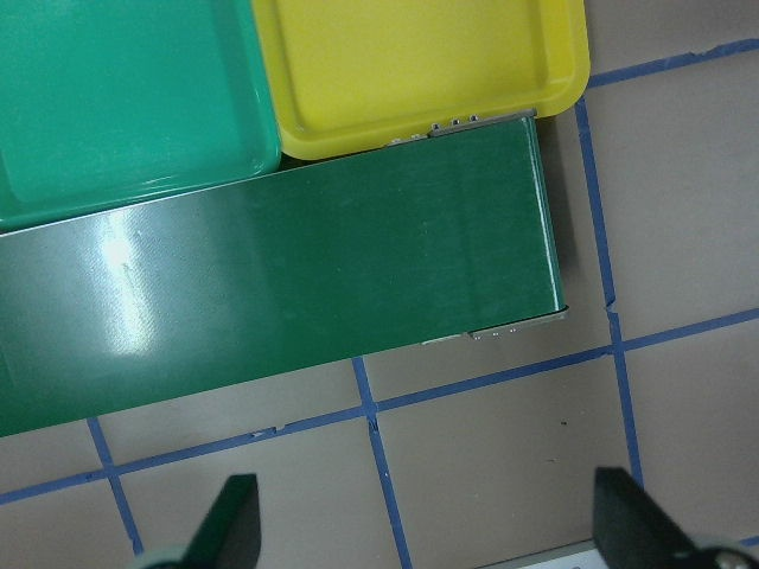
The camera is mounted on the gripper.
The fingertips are 33.5 cm off the work surface.
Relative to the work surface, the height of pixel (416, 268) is 7.0 cm.
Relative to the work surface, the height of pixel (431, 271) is 7.0 cm.
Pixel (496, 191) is 6.8 cm above the work surface.
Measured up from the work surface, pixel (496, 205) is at 6.8 cm.
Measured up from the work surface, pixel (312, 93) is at 0.0 cm.
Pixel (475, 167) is 6.8 cm above the work surface.
